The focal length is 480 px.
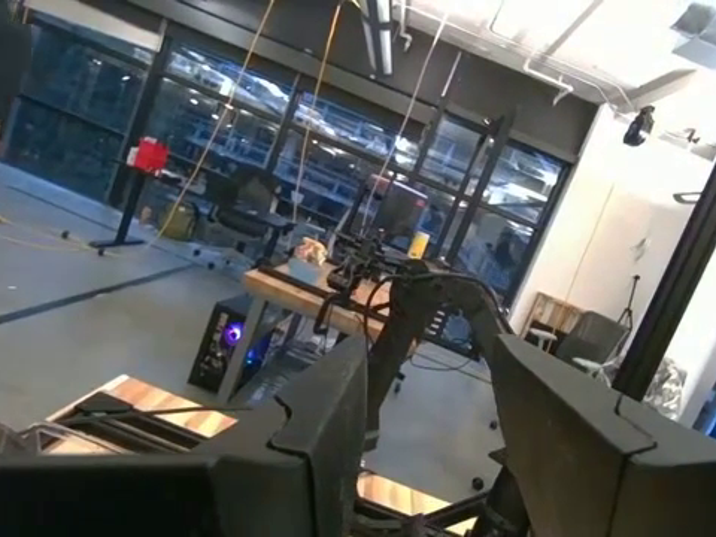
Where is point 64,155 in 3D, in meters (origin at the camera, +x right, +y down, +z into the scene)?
(-3.008, -1.157, 5.167)

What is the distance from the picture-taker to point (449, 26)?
4.346 m

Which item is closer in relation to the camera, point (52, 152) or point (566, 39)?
point (566, 39)

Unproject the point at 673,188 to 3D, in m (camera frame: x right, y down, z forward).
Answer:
(2.980, -0.753, 4.334)

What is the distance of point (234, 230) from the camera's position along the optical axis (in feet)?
16.121

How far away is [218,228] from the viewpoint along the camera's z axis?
513.5cm

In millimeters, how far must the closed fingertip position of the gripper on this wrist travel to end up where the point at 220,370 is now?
2748

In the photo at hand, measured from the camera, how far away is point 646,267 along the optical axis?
14.807 feet

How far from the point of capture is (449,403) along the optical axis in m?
3.796

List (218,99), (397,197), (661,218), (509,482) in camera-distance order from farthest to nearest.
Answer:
(218,99) → (661,218) → (397,197) → (509,482)

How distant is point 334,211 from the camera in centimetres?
488.2

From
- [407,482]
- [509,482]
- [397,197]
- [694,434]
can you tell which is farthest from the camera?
[397,197]

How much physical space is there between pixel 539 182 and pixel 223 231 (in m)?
3.266

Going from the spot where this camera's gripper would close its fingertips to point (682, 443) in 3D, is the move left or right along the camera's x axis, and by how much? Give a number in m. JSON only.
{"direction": "right", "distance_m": 0.023}

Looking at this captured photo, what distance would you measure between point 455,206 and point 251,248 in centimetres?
209.2

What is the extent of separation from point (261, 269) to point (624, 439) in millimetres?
2214

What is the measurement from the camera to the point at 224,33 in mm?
4825

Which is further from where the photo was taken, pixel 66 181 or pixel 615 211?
pixel 66 181

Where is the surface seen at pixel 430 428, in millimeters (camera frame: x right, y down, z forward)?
(498, 1100, 3264)

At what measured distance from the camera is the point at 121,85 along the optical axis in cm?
502.2

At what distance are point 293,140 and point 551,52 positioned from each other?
2522 mm

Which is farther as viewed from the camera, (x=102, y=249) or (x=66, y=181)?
(x=66, y=181)

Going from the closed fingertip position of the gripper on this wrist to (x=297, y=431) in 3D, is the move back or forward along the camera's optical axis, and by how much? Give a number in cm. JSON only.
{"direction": "back", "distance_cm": 4.5}

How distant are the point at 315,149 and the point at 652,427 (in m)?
4.947

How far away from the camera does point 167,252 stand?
506.2 centimetres

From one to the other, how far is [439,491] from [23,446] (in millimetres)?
2337

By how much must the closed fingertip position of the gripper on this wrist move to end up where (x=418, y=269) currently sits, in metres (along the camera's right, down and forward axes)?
(0.065, -0.019, 0.546)
